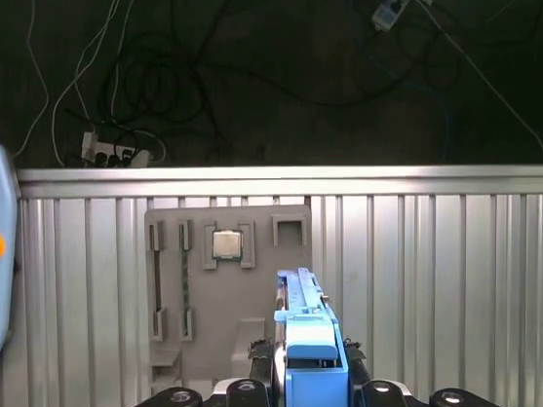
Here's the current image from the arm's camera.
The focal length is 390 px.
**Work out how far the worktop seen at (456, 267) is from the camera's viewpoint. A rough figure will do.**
Its depth is about 483 millimeters.

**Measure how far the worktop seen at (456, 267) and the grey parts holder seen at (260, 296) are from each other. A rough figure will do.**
I get 252 millimeters.

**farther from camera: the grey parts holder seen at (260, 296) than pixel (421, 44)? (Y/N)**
N

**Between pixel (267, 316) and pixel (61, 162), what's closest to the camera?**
Should be pixel (267, 316).

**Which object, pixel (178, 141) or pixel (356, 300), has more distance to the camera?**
pixel (178, 141)

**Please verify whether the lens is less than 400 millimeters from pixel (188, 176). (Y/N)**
N

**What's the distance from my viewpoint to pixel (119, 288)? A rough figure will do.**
490 millimeters from the camera.

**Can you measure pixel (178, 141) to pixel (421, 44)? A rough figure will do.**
Roughly 880 millimeters.

